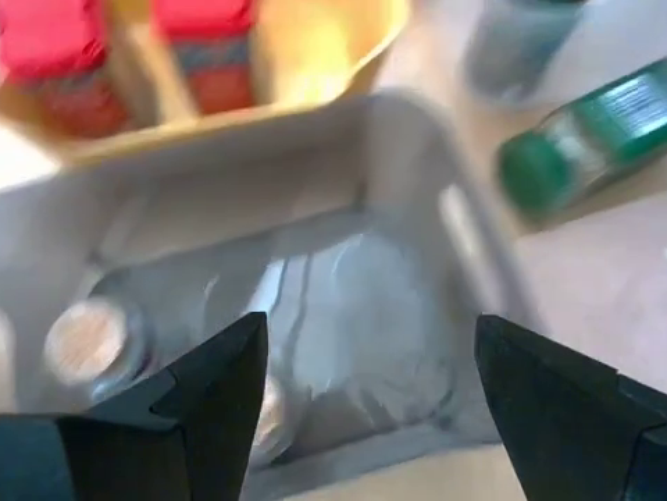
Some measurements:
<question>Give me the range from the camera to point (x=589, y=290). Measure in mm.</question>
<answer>234 millimetres</answer>
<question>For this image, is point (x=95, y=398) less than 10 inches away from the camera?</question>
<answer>Yes</answer>
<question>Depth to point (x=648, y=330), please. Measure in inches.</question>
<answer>9.0 inches</answer>
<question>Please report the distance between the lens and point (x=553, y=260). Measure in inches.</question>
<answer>9.5 inches</answer>
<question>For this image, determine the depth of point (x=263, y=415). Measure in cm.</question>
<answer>17.5 centimetres</answer>
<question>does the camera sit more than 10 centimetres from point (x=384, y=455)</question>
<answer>Yes</answer>
